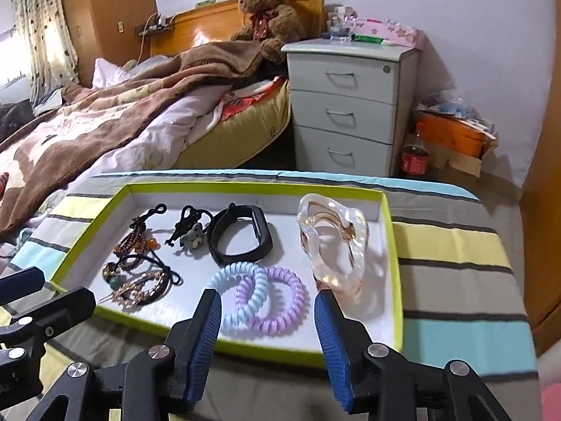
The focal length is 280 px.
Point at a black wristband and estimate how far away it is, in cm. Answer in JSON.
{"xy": [228, 216], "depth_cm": 26.0}
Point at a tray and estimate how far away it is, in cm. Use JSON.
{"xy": [378, 307], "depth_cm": 18.7}
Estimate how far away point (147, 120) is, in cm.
68.5
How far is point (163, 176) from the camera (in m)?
0.36
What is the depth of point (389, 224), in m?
0.20
